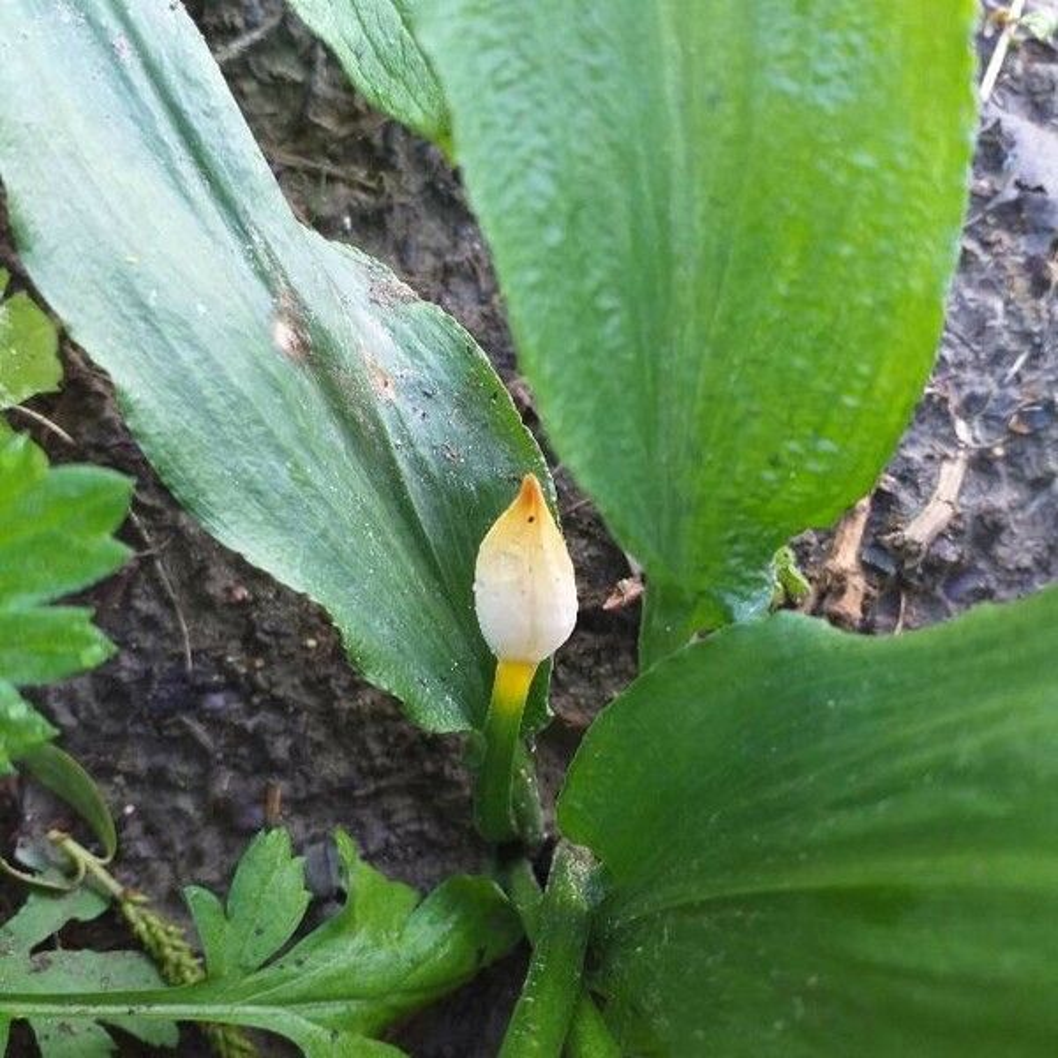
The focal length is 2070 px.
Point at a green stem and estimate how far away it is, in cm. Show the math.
Pixel: (501, 752)
Edge pixels: (491, 840), (512, 662)
Size in pixels = √((512 − 491)² + (840 − 662)²) = 179 px
Actual size ≈ 2.4 cm
Distance = focal length × actual size ÷ size in pixels = 2070 × 2.4 ÷ 179 = 27.8 cm
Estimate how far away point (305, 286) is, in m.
0.27
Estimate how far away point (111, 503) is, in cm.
21.3
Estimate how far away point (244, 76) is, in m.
0.33
